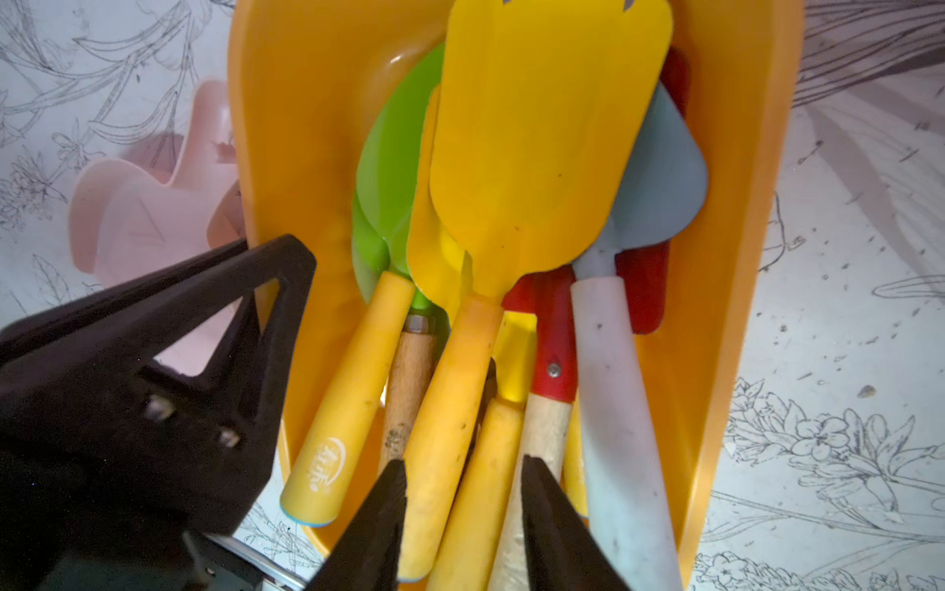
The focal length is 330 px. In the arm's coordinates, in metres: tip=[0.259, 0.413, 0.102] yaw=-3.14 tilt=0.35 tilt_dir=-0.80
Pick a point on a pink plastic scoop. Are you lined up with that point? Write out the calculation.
Pink plastic scoop: pixel (144, 214)
Spot straight below the gripper: (491, 404)
Offset right in the image ~ -0.241 m
Offset up in the image ~ 0.068 m
Image right, in the arm's axes = (cos(yaw), sin(yaw)) = (cos(-3.14), sin(-3.14)) = (-1.000, -0.002)
Image up, in the arm's axes = (-sin(yaw), cos(yaw)) = (0.002, -1.000)
Move = offset right * image right + offset up * image up = -0.241 * (-1.000, -0.002) + 0.068 * (0.002, -1.000) = (0.241, -0.068) m
Target = tip + move = (0.259, 0.413) + (0.241, -0.068) = (0.500, 0.345) m
Distance to move = sqrt(0.241**2 + (-0.068)**2) = 0.250 m
Lined up (within 0.02 m)? 0.250 >= 0.02, so no
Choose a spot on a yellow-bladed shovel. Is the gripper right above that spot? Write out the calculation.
Yellow-bladed shovel: pixel (543, 144)
Spot straight below the gripper: (491, 404)
Offset right in the image ~ 0.015 m
Offset up in the image ~ 0.090 m
Image right, in the arm's axes = (cos(yaw), sin(yaw)) = (cos(-3.14), sin(-3.14)) = (-1.000, -0.002)
Image up, in the arm's axes = (-sin(yaw), cos(yaw)) = (0.002, -1.000)
Move = offset right * image right + offset up * image up = 0.015 * (-1.000, -0.002) + 0.090 * (0.002, -1.000) = (-0.015, -0.090) m
Target = tip + move = (0.259, 0.413) + (-0.015, -0.090) = (0.244, 0.323) m
Distance to move = sqrt((-0.015)**2 + (-0.090)**2) = 0.091 m
Lined up (within 0.02 m)? 0.091 >= 0.02, so no
